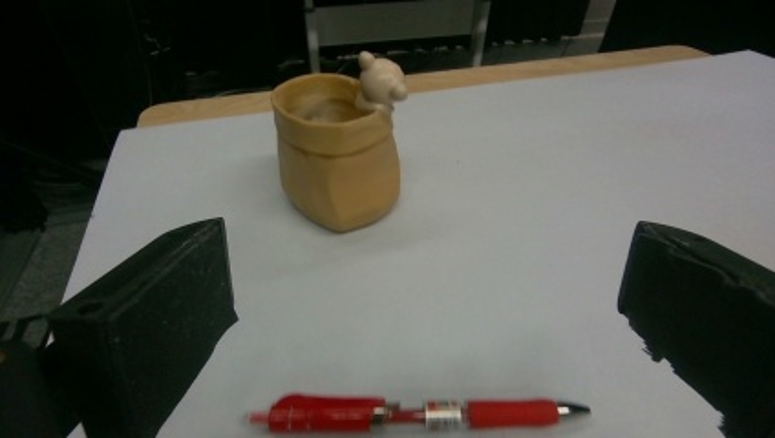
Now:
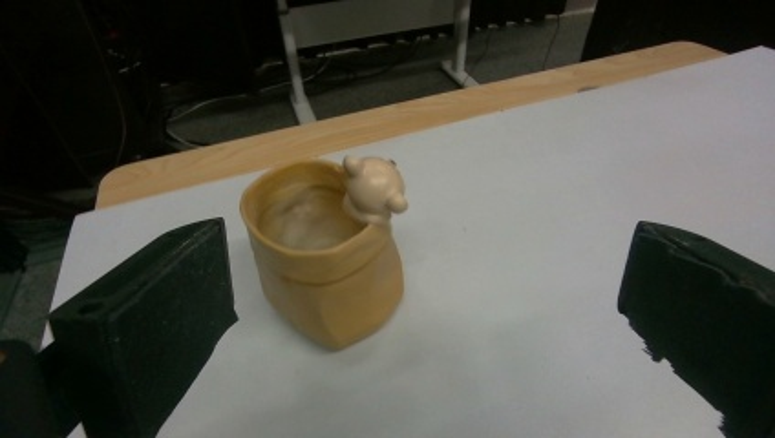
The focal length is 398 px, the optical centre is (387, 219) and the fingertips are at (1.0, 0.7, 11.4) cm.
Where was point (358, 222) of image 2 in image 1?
[366, 111]
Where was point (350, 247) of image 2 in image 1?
[358, 125]
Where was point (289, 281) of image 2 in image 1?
[306, 154]
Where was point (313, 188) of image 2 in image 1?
[331, 102]
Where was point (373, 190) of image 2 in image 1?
[381, 81]
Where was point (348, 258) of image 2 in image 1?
[356, 134]
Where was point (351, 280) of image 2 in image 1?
[357, 158]
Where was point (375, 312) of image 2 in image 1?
[375, 199]
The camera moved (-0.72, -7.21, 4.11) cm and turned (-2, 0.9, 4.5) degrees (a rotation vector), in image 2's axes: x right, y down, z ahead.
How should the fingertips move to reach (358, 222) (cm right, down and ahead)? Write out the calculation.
Match in image 1: (366, 111)
Lens distortion: small
With the camera's turn undone = (366, 111) rotated by (2, -0.9, -4.5) degrees = (350, 98)
Disparity in y = 98 - 222 = -124 px
Pixels from centre = 98 - 219 = -121 px
Depth = (focal length · move down - pixels from centre · move ahead) / disparity = (398 · (-7.21) - (-121) · 4.11) / (-124) = (-2869.58 - (-497.31)) / (-124) = -2372.27 / (-124) = 19.1 cm
Right of the camera = (x - centre x) · depth / focal length = (358 - 387) · 19.1 / 398 = -1.4 cm
Down from the camera = (y - centre y) · depth / focal length = (222 - 219) · 19.1 / 398 = 0.1 cm
From the fingertips = (right, down, depth) - fingertips = (-1.4, 0.1, 19.1) - (1.0, 0.7, 11.4) = (-2.4, -0.6, 7.7) cm
Would closing now pinch that exact spot? no
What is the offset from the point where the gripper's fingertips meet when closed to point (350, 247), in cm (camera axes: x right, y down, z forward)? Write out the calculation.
Match in image 1: (358, 125)
Lens distortion: small
With the camera's turn undone = (358, 125) rotated by (2, -0.9, -4.5) degrees = (344, 113)
Disparity in y = 113 - 247 = -134 px
Pixels from centre = 113 - 219 = -106 px
Depth = (focal length · move down - pixels from centre · move ahead) / disparity = (398 · (-7.21) - (-106) · 4.11) / (-134) = (-2869.58 - (-435.66)) / (-134) = -2433.92 / (-134) = 18.2 cm
Right of the camera = (x - centre x) · depth / focal length = (350 - 387) · 18.2 / 398 = -1.7 cm
Down from the camera = (y - centre y) · depth / focal length = (247 - 219) · 18.2 / 398 = 1.3 cm
From the fingertips = (right, down, depth) - fingertips = (-1.7, 1.3, 18.2) - (1.0, 0.7, 11.4) = (-2.7, 0.6, 6.8) cm
Would closing now pinch that exact spot? no
